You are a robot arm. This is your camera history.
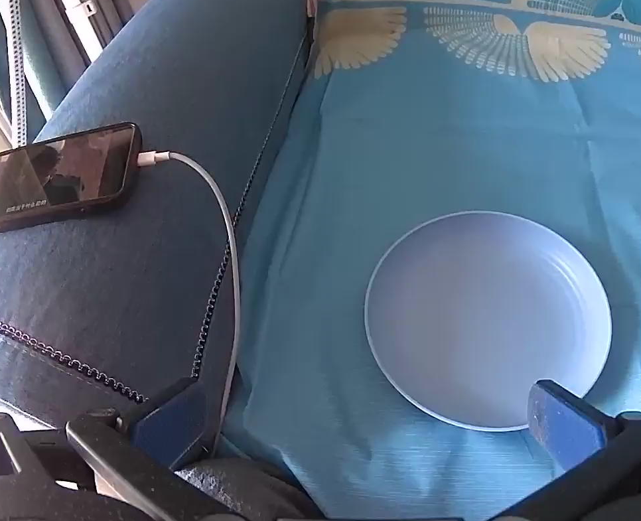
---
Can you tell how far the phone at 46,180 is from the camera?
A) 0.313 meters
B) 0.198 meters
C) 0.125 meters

A

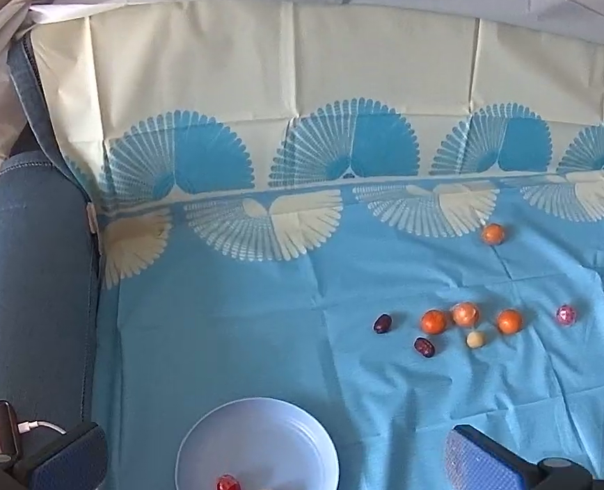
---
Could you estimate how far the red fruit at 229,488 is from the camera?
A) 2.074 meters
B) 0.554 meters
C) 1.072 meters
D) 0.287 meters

B

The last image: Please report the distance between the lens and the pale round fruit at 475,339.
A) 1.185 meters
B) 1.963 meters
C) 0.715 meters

C

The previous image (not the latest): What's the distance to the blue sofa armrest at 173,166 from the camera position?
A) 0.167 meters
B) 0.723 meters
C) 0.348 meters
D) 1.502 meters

C

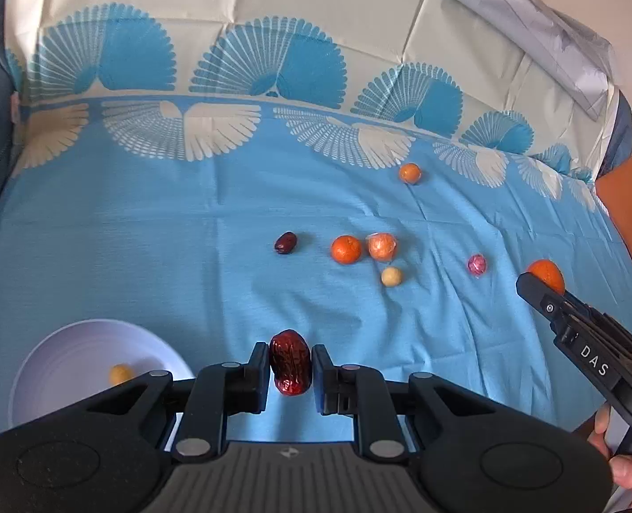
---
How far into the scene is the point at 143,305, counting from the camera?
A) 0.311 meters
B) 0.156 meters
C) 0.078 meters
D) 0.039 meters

A

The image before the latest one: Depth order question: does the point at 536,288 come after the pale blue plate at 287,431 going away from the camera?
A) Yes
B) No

A

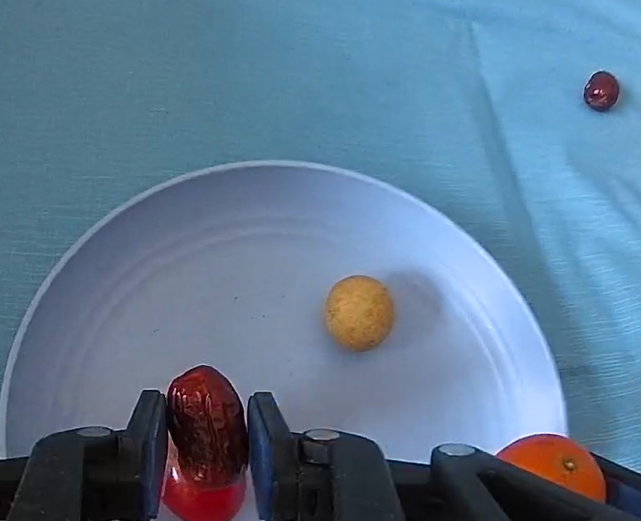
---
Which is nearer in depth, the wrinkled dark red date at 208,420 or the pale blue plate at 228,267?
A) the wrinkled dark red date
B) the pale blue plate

A

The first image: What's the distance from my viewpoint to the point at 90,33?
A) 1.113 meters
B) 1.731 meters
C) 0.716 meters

C

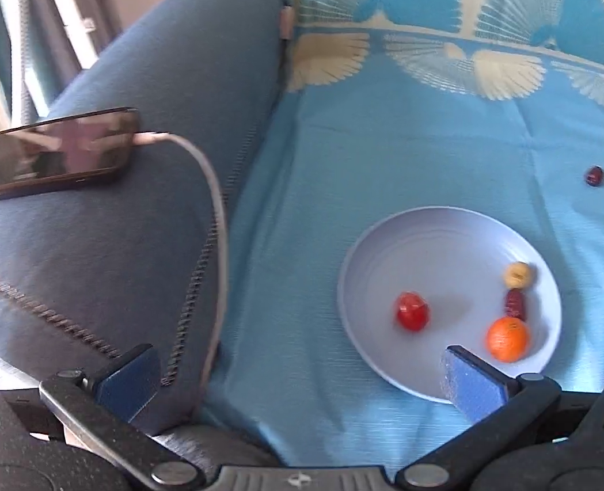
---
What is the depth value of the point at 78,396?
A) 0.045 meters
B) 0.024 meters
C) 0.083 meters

C

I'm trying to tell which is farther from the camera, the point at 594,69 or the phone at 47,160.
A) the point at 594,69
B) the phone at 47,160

A

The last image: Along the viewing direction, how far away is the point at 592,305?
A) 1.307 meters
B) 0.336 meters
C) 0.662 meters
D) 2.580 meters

B

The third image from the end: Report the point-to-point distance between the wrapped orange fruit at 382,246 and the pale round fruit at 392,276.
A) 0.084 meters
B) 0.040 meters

B

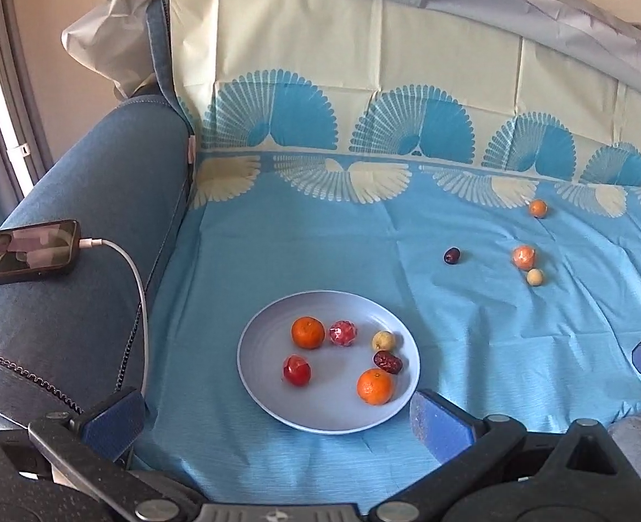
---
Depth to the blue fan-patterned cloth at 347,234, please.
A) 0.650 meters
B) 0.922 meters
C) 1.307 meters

A

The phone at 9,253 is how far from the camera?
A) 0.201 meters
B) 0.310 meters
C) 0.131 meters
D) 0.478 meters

B

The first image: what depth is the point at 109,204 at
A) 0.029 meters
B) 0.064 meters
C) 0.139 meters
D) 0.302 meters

D

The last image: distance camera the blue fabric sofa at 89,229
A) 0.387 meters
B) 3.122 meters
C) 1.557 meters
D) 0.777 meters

A

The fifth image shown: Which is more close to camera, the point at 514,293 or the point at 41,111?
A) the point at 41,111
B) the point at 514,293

B

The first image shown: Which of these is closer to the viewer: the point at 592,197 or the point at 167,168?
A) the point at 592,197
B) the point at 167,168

B

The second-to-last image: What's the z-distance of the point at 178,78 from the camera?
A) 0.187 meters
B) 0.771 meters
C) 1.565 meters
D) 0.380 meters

D

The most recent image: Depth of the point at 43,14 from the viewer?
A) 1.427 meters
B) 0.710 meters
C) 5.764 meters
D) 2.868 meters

B

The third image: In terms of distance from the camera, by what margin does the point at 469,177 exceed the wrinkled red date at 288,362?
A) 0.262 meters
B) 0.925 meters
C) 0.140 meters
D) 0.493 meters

D

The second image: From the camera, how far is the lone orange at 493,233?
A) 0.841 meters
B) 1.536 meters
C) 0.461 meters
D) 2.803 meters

A

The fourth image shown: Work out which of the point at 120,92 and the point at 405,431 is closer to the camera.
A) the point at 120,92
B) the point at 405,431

B

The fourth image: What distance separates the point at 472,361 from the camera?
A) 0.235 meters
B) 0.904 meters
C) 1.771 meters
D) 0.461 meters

A

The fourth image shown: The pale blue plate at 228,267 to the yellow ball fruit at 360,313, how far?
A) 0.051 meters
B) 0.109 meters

A

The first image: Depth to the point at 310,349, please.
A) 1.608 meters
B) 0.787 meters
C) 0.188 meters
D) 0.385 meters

D

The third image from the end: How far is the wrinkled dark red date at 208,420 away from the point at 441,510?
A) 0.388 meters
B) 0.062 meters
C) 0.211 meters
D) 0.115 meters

B

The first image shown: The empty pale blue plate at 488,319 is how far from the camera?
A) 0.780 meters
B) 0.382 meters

B

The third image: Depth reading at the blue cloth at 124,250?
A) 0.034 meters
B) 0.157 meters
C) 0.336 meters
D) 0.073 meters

C

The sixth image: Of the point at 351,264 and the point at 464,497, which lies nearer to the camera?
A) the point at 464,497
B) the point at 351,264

A

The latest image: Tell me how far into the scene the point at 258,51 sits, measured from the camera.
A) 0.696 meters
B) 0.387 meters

A

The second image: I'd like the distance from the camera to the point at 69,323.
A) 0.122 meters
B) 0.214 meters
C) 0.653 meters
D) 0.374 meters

C

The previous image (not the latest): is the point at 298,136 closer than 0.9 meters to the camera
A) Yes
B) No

A

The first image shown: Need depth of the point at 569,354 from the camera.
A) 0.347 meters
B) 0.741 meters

A

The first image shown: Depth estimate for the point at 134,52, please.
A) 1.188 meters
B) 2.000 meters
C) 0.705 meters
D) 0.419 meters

D

